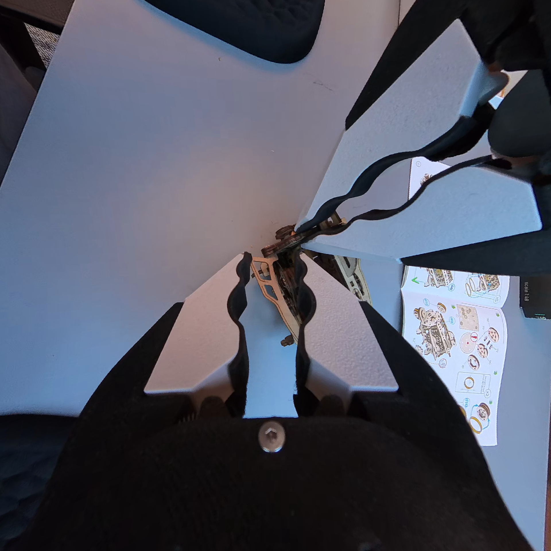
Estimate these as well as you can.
Q1. Does the spot at (267, 181) sit beyond the 100 mm mark from the camera? Reply YES or NO.
A1. YES

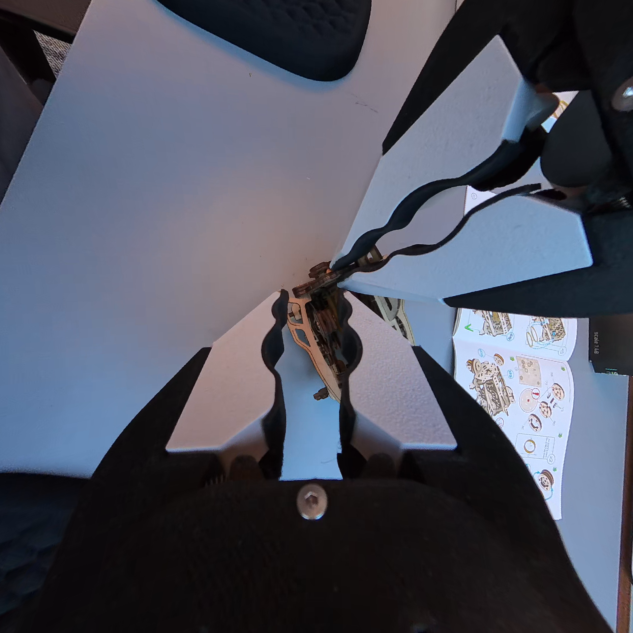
Q2. Does the spot at (362, 423) sit beyond the 200 mm mark from the camera? Reply YES or NO.
A2. NO

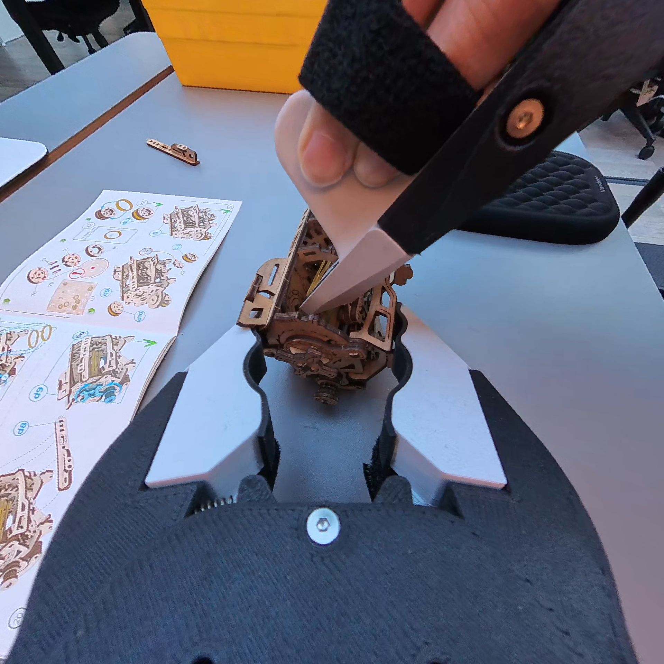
Q3. Does the spot at (345, 377) sit beyond the 200 mm mark from the camera? Reply YES or NO.
A3. NO

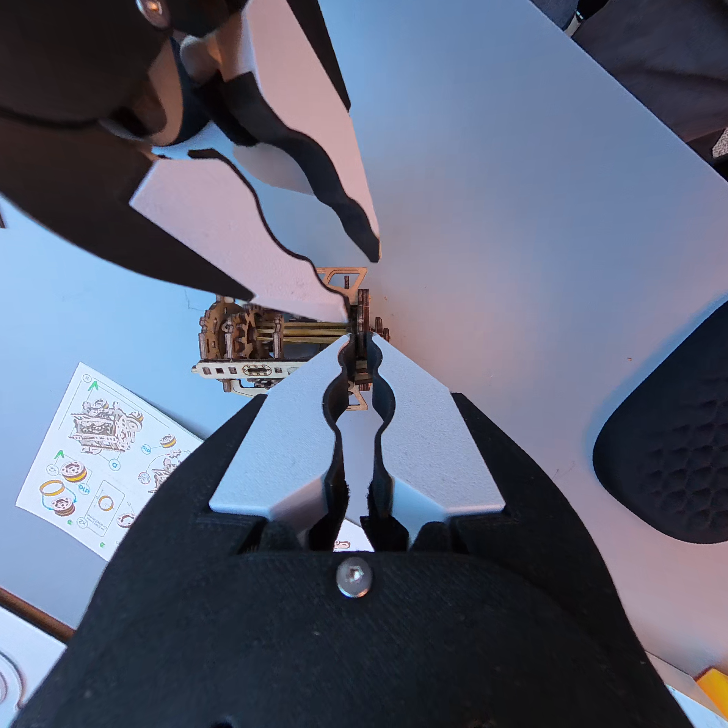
Q4. Does the spot at (660, 213) sit beyond the 88 mm mark from the camera? Reply YES or NO.
A4. YES

